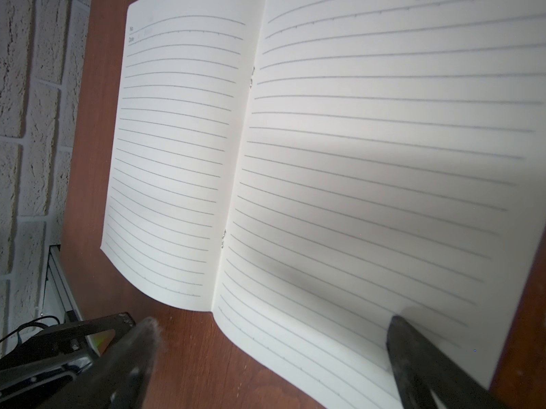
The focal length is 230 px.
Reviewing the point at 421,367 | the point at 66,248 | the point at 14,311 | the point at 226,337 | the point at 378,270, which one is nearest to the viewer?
the point at 421,367

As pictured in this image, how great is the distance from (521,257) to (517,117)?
1.71 inches

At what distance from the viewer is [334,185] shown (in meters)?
0.112

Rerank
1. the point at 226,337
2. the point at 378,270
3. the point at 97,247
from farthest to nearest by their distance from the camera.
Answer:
1. the point at 97,247
2. the point at 226,337
3. the point at 378,270

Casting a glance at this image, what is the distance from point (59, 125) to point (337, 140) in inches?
23.40

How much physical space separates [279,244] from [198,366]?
11.9cm

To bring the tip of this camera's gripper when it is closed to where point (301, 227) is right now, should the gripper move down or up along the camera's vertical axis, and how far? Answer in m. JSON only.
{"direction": "up", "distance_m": 0.038}

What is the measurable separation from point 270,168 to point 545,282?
116mm

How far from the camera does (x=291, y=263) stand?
12.7 centimetres

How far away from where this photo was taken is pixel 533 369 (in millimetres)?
73

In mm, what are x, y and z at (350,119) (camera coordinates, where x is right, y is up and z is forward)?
(36, 38, 107)

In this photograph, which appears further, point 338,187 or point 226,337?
point 226,337

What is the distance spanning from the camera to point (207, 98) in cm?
15.5

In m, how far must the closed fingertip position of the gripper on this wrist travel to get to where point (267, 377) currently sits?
0.062

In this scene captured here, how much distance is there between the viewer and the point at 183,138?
165mm

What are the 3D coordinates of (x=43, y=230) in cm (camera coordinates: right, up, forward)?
(-48.7, -5.2, 49.2)

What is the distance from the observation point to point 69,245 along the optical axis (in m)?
0.420

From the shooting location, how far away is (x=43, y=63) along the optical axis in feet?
1.397

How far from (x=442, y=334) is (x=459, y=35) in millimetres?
105

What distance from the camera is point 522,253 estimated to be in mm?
75

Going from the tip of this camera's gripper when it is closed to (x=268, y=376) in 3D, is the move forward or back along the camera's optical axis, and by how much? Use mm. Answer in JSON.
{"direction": "forward", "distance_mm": 41}

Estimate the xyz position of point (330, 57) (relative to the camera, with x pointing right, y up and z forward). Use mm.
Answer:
(29, 68, 113)

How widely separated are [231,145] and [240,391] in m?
0.150

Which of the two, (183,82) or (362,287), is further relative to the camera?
(183,82)

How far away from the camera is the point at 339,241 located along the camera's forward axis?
0.111m

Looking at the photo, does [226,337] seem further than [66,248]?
No

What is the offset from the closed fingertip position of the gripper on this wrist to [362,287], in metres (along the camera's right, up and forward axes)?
(0.039, 0.014, 0.009)
